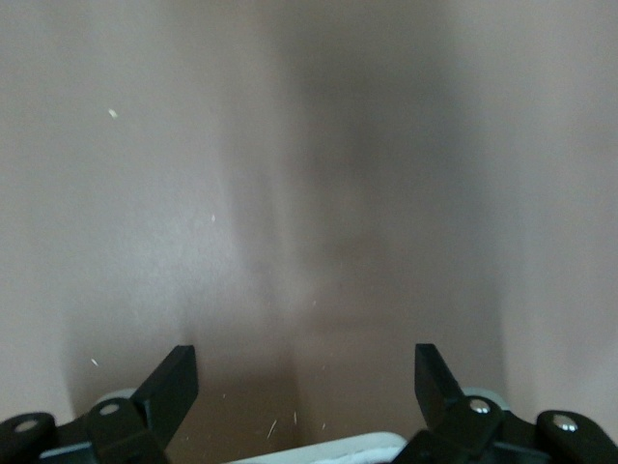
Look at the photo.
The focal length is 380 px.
For this image, determine the depth of the point at (496, 243).
a. 0.454 m
b. 0.321 m
Answer: b. 0.321 m
Looking at this photo, what's the depth of the point at (88, 226)?
a. 0.189 m
b. 0.281 m
Answer: b. 0.281 m
Estimate the camera's range to the point at (349, 76).
a. 0.091 m
b. 0.525 m
c. 0.293 m
d. 0.163 m
Answer: c. 0.293 m
